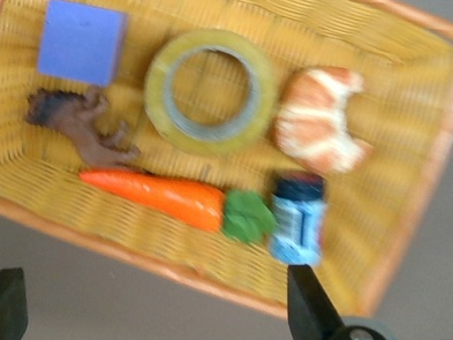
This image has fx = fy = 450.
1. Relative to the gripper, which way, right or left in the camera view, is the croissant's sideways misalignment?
right
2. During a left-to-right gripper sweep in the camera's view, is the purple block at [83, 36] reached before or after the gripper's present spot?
before
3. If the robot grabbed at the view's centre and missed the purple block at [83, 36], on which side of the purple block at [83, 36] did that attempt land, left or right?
right
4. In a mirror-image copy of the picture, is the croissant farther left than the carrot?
yes
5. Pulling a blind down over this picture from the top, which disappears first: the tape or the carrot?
the tape
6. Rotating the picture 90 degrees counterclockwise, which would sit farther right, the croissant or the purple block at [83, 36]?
the croissant
